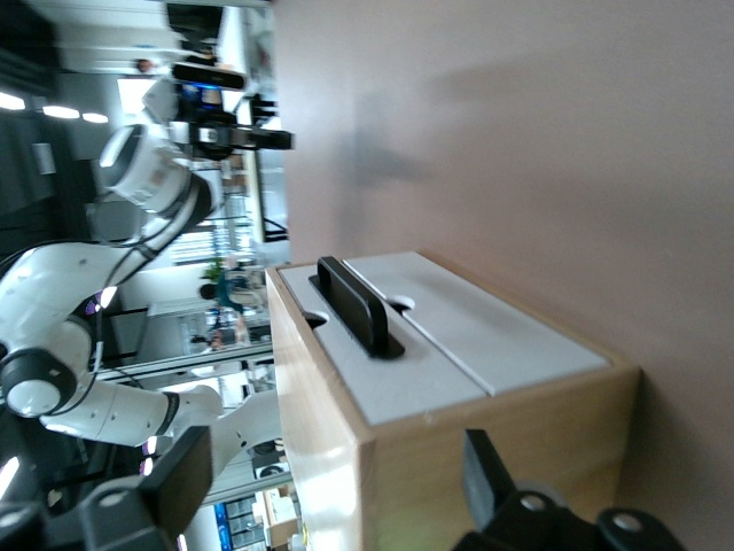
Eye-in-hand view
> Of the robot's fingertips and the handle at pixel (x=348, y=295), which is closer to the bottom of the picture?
the robot's fingertips
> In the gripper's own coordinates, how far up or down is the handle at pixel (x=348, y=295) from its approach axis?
up 21 mm
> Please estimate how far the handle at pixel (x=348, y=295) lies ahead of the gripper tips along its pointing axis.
209 mm
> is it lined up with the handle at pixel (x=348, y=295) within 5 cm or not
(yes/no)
yes
